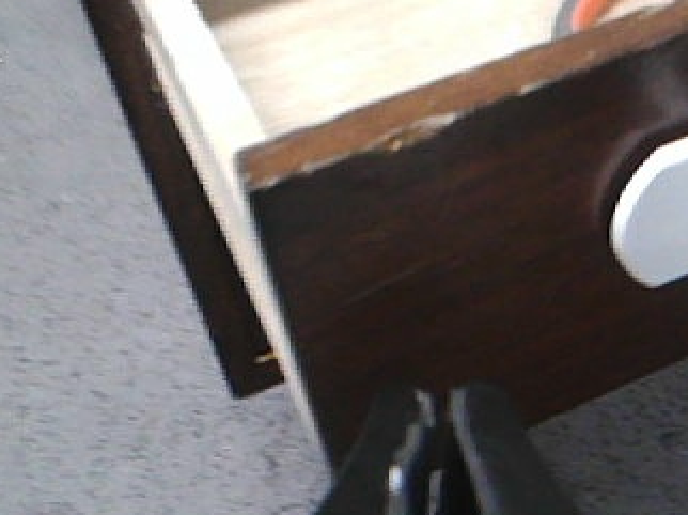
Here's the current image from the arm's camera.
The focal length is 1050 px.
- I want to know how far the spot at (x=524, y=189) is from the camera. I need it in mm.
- Roughly 157 mm from the viewpoint.
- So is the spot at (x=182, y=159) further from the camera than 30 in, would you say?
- No.
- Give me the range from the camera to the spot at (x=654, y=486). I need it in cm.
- It's about 30.9 cm away.
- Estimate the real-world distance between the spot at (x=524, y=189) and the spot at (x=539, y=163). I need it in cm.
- They're about 0.5 cm apart.
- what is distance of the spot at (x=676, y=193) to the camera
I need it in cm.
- The camera is 16.2 cm from the spot at (x=676, y=193).
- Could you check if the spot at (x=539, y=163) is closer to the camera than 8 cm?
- No.
